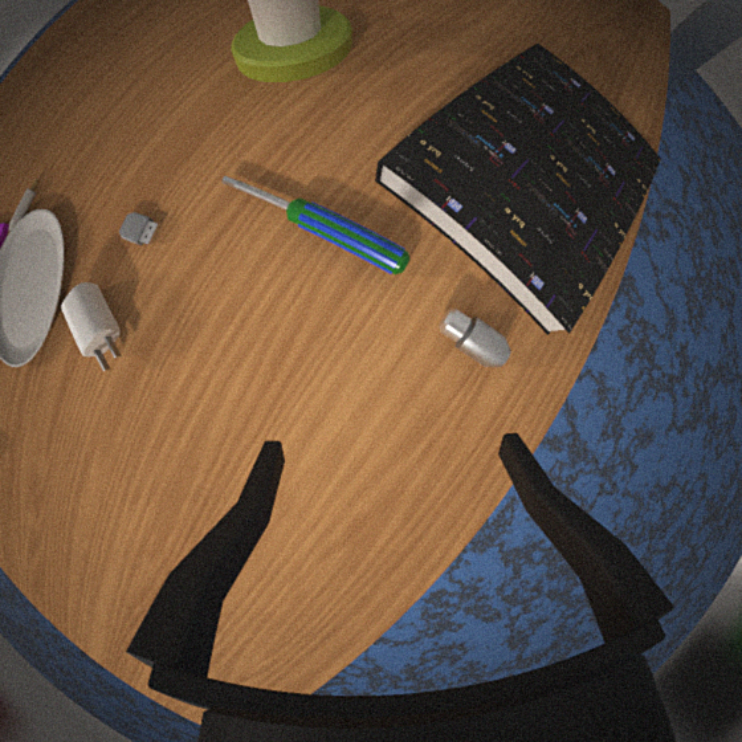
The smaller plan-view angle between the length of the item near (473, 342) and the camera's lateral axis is 31°.
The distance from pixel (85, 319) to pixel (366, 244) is 17 centimeters.
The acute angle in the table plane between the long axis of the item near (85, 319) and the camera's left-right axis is 52°.
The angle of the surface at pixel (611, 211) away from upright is 90°.
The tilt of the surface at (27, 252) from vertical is 90°.
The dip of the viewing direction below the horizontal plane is 86°.
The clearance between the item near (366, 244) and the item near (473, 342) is 3 centimeters.
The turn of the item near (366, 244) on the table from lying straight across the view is 29°.
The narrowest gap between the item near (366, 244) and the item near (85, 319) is 11 centimeters.
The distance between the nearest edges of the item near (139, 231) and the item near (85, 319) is 3 centimeters.
